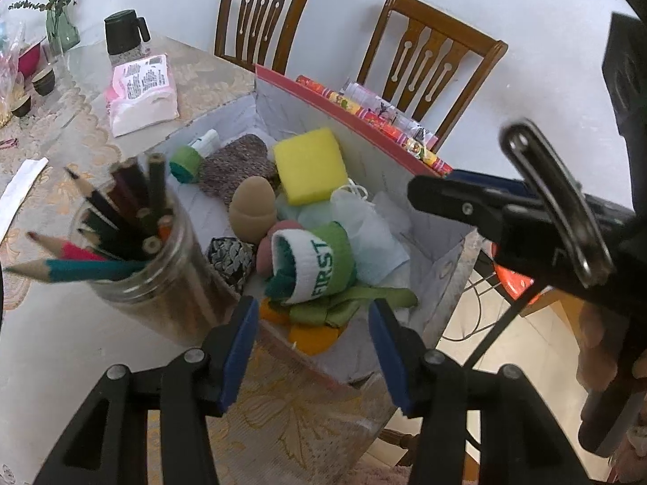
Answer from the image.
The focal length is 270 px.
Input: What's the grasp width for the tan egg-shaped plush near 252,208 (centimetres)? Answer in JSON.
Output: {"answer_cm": 4.0}
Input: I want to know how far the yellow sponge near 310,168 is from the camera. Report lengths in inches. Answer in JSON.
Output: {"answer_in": 9.3}
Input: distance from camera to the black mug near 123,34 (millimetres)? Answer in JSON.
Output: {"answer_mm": 402}
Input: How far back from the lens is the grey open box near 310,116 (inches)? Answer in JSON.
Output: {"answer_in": 10.2}
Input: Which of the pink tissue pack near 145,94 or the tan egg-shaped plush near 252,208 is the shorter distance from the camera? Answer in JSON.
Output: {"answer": "tan egg-shaped plush"}
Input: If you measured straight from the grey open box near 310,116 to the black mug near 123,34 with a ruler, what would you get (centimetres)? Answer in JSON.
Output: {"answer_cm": 59.3}
